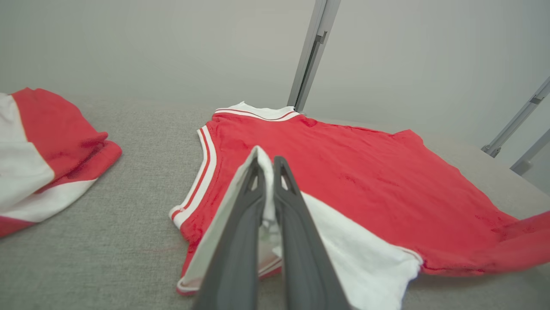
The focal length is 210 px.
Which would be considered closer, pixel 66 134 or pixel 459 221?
pixel 66 134

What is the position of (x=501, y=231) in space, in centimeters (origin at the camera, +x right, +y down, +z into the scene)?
(28.8, 10.5, 24.9)

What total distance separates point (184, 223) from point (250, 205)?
126mm

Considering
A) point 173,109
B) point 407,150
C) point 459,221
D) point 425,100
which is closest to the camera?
point 459,221

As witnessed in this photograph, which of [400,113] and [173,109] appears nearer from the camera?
[173,109]

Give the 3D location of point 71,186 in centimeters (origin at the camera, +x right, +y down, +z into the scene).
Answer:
(-17.5, 3.3, 17.4)

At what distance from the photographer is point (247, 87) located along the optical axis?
2.169ft

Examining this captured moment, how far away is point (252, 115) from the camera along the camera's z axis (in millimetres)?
356

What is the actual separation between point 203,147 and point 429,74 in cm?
84.3

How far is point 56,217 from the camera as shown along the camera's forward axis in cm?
16.1

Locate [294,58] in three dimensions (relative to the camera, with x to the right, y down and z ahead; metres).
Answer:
(0.062, -0.274, 0.632)

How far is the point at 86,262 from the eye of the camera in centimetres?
14.2

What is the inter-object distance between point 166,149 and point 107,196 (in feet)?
0.268

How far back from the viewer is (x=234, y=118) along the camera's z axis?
34.1 centimetres

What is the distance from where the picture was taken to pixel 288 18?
22.22 inches

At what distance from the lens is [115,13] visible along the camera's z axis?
19.41 inches

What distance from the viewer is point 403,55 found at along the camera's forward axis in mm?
680

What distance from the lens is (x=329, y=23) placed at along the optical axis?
59.1 cm

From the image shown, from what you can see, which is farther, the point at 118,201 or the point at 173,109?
the point at 173,109

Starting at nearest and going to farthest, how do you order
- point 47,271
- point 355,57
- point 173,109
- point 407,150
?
point 47,271 → point 173,109 → point 407,150 → point 355,57

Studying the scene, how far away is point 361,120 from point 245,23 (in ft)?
1.766

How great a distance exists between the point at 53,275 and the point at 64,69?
2.177 feet

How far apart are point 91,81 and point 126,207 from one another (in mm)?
602
